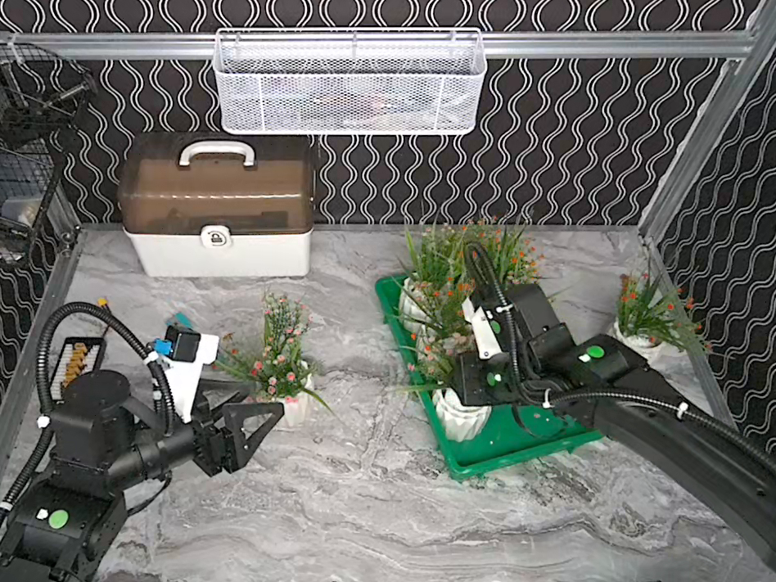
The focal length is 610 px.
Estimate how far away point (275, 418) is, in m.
0.655
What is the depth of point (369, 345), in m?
1.053
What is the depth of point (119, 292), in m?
1.124
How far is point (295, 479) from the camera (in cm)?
91.0
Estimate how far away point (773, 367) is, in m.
0.913
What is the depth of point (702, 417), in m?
0.513
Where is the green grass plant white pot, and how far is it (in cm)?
(438, 267), 101.2 cm
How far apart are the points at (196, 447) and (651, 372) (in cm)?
44.3
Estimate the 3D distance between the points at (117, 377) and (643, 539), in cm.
74.6
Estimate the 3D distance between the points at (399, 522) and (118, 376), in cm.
49.2
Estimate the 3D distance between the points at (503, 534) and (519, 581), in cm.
6.1
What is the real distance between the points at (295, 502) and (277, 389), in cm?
17.3
